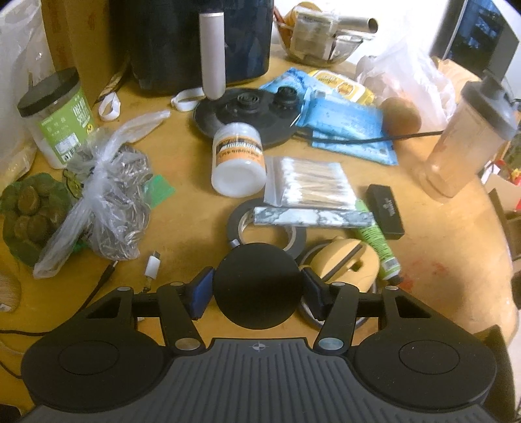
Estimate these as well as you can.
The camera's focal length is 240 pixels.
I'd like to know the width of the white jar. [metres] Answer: 0.047
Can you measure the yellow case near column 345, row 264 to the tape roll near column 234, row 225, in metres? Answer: 0.095
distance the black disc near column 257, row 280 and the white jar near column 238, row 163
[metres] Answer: 0.109
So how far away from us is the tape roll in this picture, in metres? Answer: 0.203
